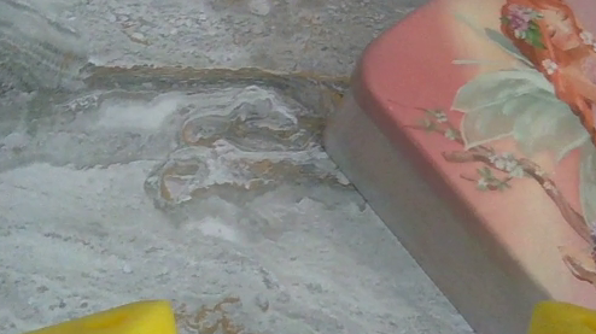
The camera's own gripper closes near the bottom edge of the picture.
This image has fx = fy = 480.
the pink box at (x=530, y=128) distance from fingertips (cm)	10
